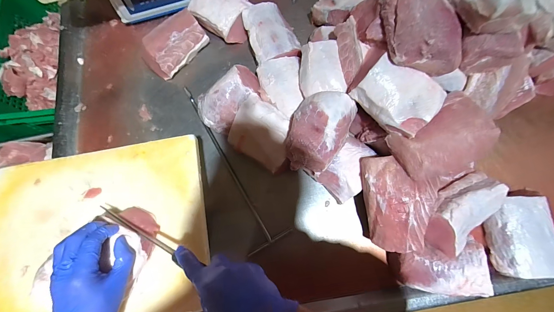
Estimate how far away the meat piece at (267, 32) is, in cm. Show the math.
Edges: (260, 2), (279, 57)
Real size: about 14.9 cm
Size in the image = sqrt((279 - 260)^2 + (57 - 2)^2) = 58 px
Focal length: about 250 px
Depth = focal length * real size / size in the image = 250 * 14.9 / 58 = 64.2 cm
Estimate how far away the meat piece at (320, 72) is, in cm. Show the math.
Edges: (323, 40), (323, 91)
Real size: about 11.2 cm
Size in the image = 91 - 40 = 51 px
Depth = focal length * real size / size in the image = 250 * 11.2 / 51 = 54.9 cm
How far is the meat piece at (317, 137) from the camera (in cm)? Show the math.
Edges: (335, 91), (306, 170)
Real size: about 17.6 cm
Size in the image = sqrt((335 - 306)^2 + (170 - 91)^2) = 84 px
Depth = focal length * real size / size in the image = 250 * 17.6 / 84 = 52.4 cm
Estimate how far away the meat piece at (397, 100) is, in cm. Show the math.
Edges: (369, 69), (428, 122)
Real size: about 15.3 cm
Size in the image = sqrt((428 - 369)^2 + (122 - 69)^2) = 79 px
Depth = focal length * real size / size in the image = 250 * 15.3 / 79 = 48.4 cm
